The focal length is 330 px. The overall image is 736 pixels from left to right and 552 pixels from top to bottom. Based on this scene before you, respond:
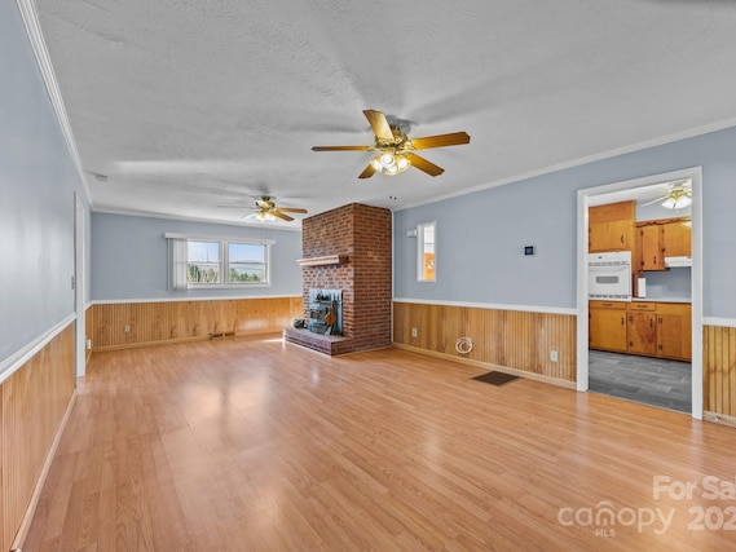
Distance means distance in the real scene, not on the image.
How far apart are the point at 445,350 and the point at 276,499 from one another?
3749mm

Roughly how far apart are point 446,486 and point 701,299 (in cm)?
285

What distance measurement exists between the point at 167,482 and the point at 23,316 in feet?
4.07

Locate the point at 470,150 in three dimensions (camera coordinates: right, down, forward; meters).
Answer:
(1.05, -1.28, 3.37)

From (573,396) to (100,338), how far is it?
287 inches

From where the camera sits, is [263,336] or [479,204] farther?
[263,336]

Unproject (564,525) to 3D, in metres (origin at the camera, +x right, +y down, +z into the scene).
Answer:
(1.00, 1.27, 1.67)

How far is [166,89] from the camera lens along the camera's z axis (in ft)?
7.55

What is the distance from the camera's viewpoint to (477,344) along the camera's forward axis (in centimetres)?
475

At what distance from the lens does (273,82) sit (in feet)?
7.23

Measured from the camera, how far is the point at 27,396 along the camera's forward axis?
73.0 inches

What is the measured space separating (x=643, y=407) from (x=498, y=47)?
3.46m

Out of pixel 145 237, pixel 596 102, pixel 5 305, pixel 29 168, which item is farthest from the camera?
pixel 145 237

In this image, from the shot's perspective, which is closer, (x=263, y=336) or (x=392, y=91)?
(x=392, y=91)

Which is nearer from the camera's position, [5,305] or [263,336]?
[5,305]

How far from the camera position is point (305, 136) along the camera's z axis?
3018mm

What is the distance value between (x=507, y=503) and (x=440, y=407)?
4.51ft

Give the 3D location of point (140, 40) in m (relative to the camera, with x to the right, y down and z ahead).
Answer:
(-1.24, -1.29, 1.83)

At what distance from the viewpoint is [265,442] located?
2.54m

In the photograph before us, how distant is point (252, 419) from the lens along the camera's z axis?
117 inches

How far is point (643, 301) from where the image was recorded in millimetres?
5208

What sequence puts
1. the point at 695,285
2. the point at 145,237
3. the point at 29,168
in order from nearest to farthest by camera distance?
the point at 29,168, the point at 695,285, the point at 145,237

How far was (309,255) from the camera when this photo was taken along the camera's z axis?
22.3 ft
